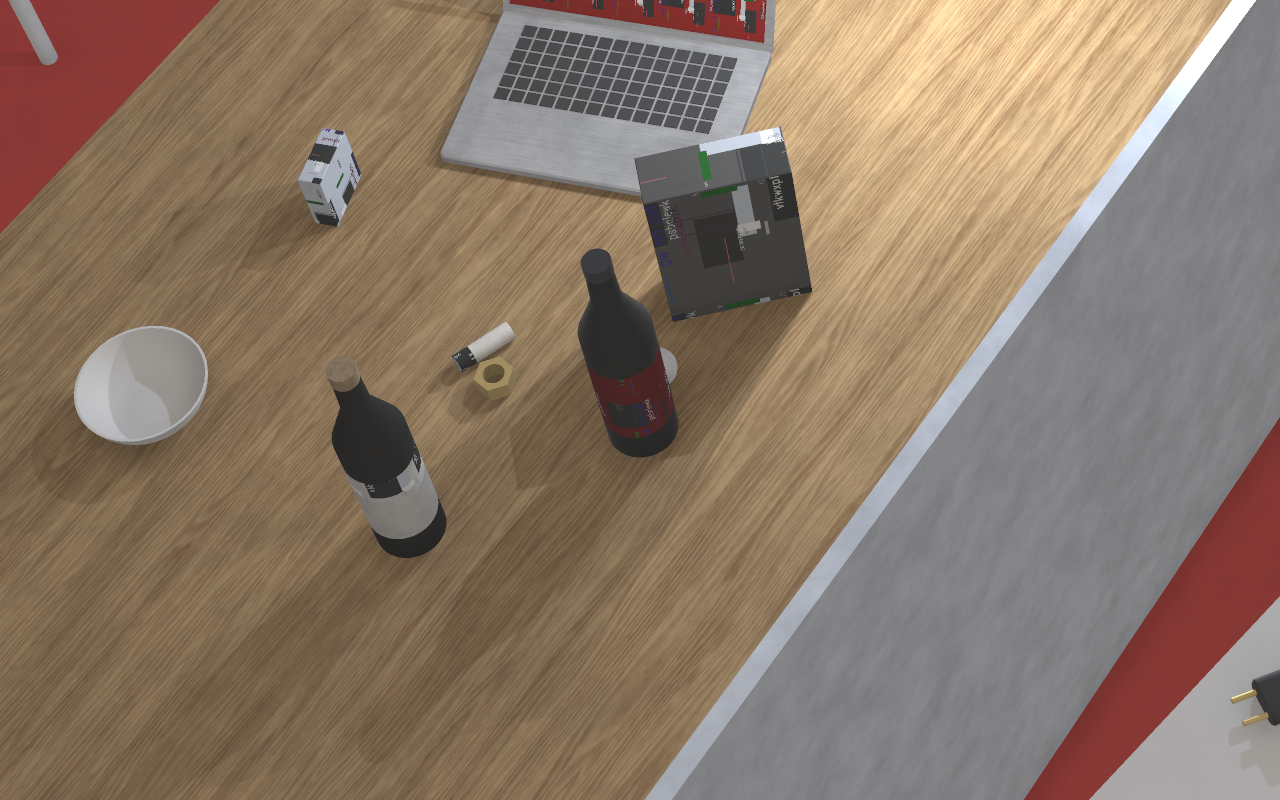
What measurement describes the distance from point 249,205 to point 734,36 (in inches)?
23.20

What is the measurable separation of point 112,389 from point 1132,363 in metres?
1.11

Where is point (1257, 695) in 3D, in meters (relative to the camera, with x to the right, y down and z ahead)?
(0.436, 0.209, 1.893)

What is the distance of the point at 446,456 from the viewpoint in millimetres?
2847

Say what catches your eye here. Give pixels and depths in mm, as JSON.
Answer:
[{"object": "battery", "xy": [483, 347], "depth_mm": 2893}, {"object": "box", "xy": [724, 223], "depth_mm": 2766}]

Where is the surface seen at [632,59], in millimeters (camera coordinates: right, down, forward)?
(-9, -393, 3089)

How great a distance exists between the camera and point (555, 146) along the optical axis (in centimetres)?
303.8

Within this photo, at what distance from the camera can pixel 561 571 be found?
274.9cm

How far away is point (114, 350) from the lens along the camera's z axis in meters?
2.95

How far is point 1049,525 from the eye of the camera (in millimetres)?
2845

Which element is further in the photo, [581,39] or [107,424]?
[581,39]

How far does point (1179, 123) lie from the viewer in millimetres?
2615

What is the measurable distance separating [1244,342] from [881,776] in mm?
789

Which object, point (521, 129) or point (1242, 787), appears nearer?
point (1242, 787)

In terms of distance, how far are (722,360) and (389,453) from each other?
0.42 m

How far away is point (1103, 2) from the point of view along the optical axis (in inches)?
119.89

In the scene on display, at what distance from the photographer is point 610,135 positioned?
119.47 inches
